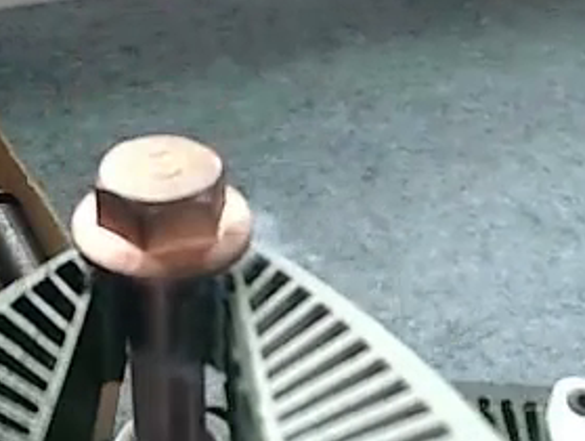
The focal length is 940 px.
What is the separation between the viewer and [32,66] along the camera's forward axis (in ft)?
1.55

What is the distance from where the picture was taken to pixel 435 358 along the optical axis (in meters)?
0.37

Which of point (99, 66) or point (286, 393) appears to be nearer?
point (286, 393)

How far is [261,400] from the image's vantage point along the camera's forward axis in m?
0.10

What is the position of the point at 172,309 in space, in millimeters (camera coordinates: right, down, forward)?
(-14, 11, 115)

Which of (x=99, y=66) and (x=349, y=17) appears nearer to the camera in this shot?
(x=99, y=66)

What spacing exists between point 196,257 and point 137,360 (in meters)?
0.02

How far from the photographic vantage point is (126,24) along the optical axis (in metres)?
0.53

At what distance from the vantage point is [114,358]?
0.397ft

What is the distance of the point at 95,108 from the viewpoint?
17.90 inches

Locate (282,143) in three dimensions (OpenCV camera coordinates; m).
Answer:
(-0.005, -0.037, 0.461)

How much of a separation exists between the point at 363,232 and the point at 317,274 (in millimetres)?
38

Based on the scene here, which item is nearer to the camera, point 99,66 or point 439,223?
point 439,223

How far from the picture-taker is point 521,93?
1.780 ft

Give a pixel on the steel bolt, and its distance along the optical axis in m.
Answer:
(166, 309), 0.115 m

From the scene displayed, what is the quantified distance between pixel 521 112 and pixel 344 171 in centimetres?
12.8

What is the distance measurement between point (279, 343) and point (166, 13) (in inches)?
18.21

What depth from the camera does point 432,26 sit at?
59.0 cm
